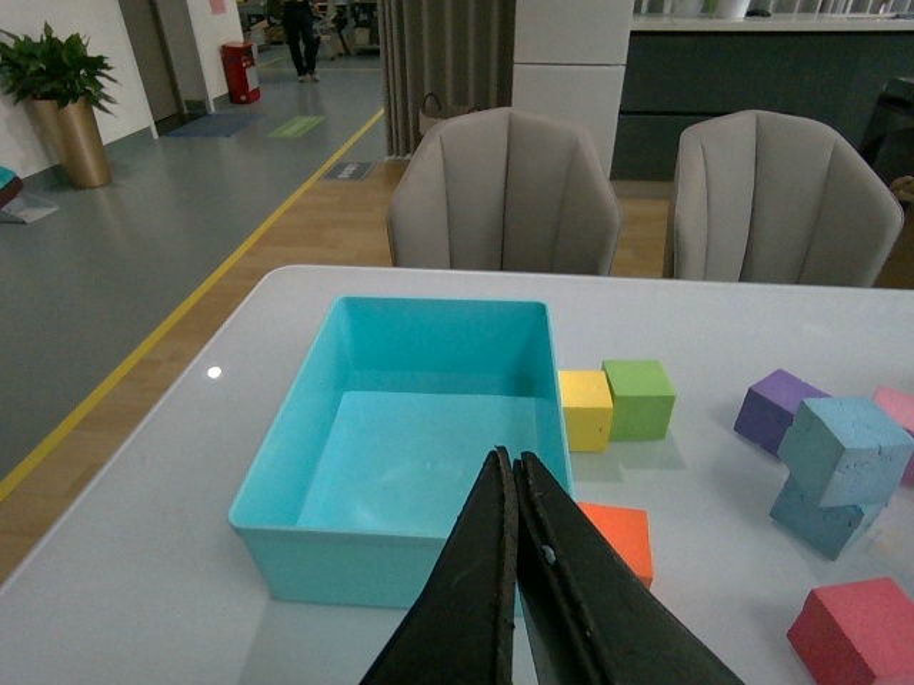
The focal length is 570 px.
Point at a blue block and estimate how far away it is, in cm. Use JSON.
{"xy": [846, 450], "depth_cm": 41.1}
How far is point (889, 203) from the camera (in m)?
0.983
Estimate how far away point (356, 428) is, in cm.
61.6
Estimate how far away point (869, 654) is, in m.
0.348
